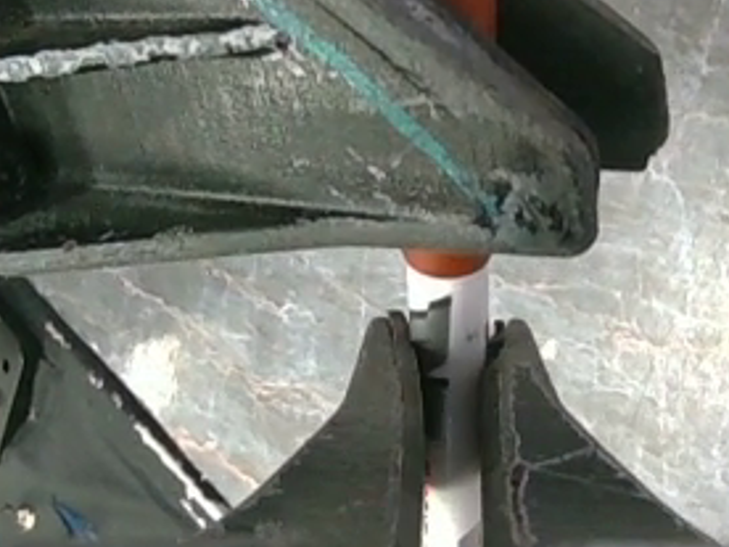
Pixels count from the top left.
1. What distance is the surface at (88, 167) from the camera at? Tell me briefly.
Close to 0.125 meters.
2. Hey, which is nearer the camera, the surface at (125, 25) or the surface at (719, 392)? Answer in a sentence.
Pretty sure it's the surface at (125, 25).
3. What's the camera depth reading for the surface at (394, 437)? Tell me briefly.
Around 0.099 meters.
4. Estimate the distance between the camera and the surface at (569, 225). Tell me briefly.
Close to 0.096 meters.
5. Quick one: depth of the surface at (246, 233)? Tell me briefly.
0.113 meters.
